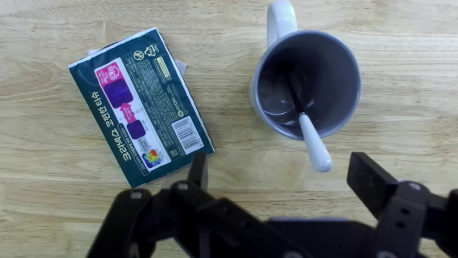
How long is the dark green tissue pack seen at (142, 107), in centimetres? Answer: About 15.9 centimetres
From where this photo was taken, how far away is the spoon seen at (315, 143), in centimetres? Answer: About 18.3 centimetres
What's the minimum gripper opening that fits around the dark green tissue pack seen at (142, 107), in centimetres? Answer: About 10.9 centimetres
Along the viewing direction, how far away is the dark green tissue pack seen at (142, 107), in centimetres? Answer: About 29.7 centimetres
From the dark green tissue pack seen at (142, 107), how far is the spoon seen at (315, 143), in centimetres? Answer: About 19.7 centimetres
